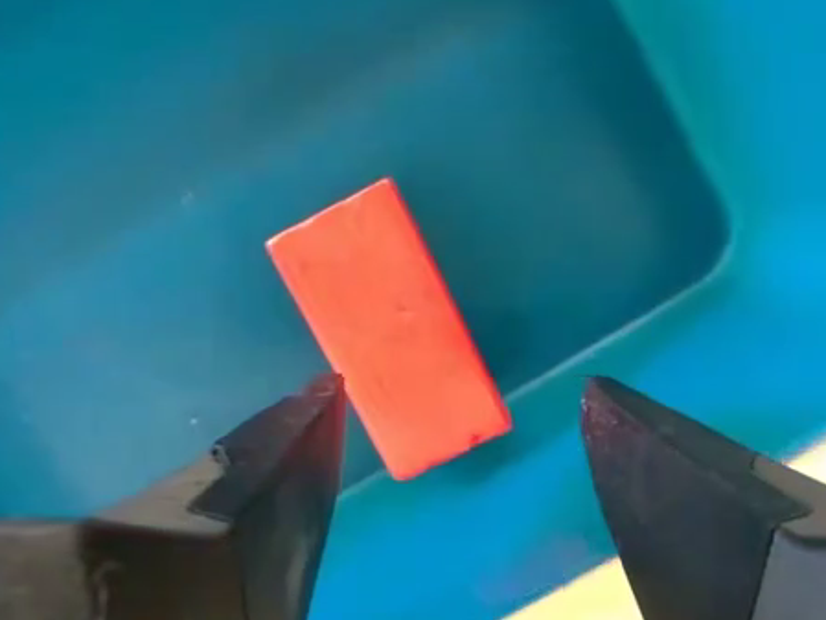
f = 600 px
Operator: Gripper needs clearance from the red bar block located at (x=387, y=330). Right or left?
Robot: Right.
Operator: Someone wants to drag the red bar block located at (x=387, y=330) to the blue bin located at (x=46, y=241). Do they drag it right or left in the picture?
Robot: Left.
